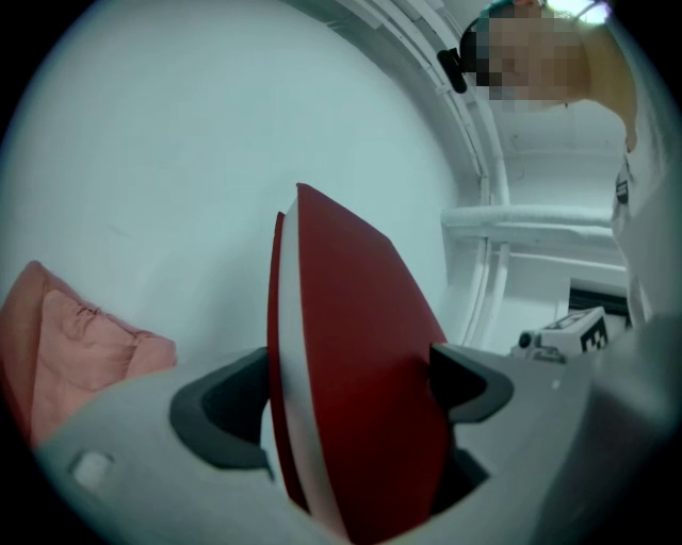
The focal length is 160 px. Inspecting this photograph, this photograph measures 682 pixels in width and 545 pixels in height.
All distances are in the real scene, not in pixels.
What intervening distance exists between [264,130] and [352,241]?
642 millimetres

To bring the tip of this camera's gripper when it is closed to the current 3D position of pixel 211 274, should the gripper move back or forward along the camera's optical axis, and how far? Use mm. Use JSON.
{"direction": "forward", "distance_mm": 302}

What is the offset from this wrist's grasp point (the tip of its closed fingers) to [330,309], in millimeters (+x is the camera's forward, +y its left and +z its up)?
(-23, 17, 32)

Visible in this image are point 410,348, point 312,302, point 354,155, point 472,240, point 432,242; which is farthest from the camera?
point 472,240

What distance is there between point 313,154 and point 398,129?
718 mm

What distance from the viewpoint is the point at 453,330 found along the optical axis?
1307 millimetres

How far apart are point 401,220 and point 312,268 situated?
0.941 m

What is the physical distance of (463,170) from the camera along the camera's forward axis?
1549 millimetres

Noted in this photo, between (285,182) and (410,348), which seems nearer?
(410,348)

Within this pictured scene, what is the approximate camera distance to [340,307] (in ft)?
0.302

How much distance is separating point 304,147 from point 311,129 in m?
0.104

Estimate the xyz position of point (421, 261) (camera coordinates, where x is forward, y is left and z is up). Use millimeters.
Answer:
(1110, -549, 69)

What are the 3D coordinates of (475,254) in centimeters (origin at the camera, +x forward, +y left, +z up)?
(139.8, -134.3, 16.4)

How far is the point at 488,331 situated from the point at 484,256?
64.3 centimetres

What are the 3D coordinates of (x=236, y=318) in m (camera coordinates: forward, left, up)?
(0.466, 0.373, -0.163)

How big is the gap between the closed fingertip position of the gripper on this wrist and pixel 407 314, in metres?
0.048

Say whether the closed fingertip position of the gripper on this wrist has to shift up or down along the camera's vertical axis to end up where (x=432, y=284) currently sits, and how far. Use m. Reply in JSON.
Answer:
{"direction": "down", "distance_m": 0.067}

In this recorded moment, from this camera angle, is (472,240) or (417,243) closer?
(417,243)

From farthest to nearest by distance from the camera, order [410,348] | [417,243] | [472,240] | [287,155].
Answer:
[472,240] > [417,243] > [287,155] > [410,348]

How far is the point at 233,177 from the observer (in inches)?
16.15

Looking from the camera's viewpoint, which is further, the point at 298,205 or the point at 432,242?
the point at 432,242

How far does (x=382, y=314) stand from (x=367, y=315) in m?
0.014

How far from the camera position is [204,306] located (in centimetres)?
40.2

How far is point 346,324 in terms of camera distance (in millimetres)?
87

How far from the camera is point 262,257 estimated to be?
1.655ft

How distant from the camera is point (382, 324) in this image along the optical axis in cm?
10.3

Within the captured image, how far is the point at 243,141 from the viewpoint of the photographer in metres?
0.400
